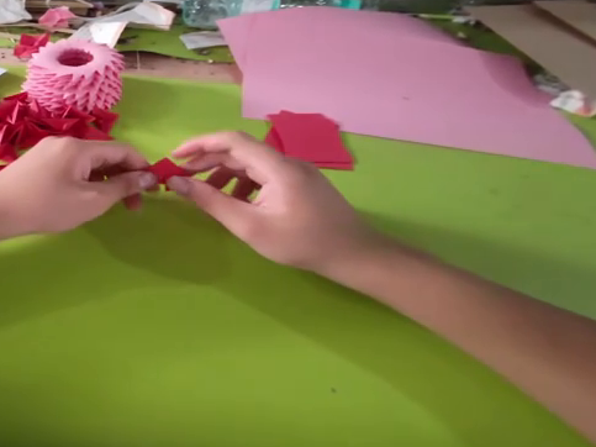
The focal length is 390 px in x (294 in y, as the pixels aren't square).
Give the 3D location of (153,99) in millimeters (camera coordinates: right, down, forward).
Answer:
(-119, -157, 376)

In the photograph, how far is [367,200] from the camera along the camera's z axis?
1.291 feet

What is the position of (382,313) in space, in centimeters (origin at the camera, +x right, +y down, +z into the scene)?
(4.1, 6.8, 32.5)

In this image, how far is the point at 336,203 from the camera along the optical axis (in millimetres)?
286

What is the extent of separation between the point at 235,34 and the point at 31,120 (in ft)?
0.99

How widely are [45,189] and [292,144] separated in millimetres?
248

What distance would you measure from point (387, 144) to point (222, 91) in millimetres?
159

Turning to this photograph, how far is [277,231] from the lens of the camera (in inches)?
10.43

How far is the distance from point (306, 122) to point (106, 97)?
193 millimetres

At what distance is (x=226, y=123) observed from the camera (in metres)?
0.39

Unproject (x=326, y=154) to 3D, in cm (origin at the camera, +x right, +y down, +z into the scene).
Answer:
(2.8, -7.9, 40.3)

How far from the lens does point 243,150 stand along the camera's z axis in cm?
26.2

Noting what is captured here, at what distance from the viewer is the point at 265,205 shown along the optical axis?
0.874ft

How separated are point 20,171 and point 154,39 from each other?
34.2cm

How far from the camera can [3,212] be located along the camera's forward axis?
0.18 meters

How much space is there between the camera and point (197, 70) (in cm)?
43.2

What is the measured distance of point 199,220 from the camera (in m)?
0.29
